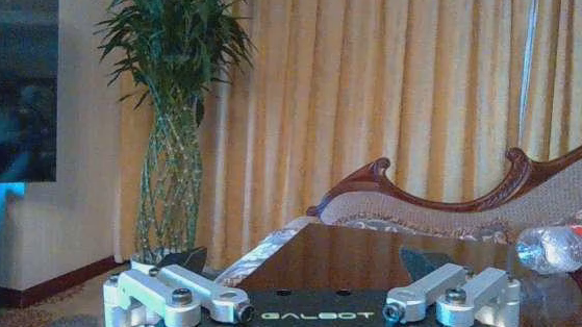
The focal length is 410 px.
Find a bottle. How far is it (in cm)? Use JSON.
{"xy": [563, 248], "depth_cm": 53.6}
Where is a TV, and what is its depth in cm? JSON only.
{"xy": [0, 75], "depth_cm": 184.4}
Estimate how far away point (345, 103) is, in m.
2.471
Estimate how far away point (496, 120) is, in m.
2.225
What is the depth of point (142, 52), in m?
1.905
